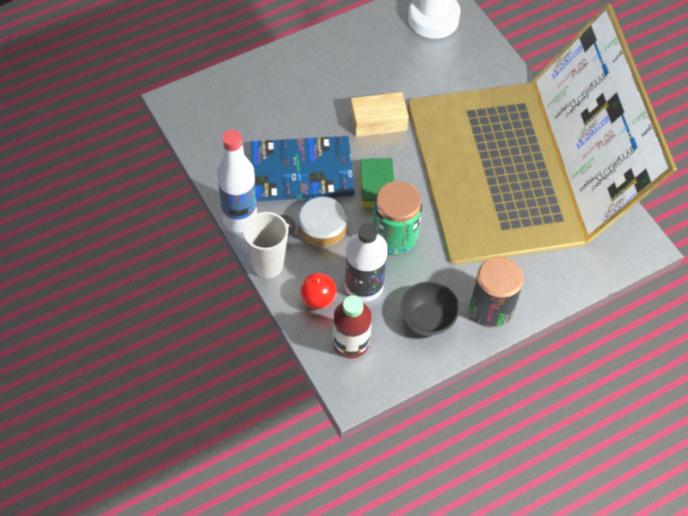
Looking at this photo, what's the depth of the bottle at <352, 328> (m)? Use a full sentence.
The distance from the camera to the bottle at <352, 328> comes out to 1.84 m.
I'd like the distance from the camera to the sponge at <374, 178>. Report lengths in m. Use a full sentence.
The estimated depth of the sponge at <374, 178> from the camera is 2.07 m.
What's the z-distance of the spot at <577, 101> from the camera (m)? Use a full sentence.
The spot at <577, 101> has a depth from the camera of 2.10 m.
Tell me if the cup at <267, 236> is beyond 0.82 m from the camera.
Yep
Which is nearer to the camera, would you say: the spot at <32, 396> or the laptop at <543, 151>? Use a full sentence.
Of the spot at <32, 396> and the laptop at <543, 151>, nearest the camera position is the laptop at <543, 151>.
For the spot at <518, 402> and the spot at <380, 174>, whose distance to the camera is larger? Use a full sentence.
Checking the spot at <518, 402> against the spot at <380, 174>, the farther from the camera turns out to be the spot at <518, 402>.
I'd like the distance from the camera to the spot at <268, 267>. Report lengths in m. Use a full sentence.
The camera sees the spot at <268, 267> at a depth of 1.96 m.
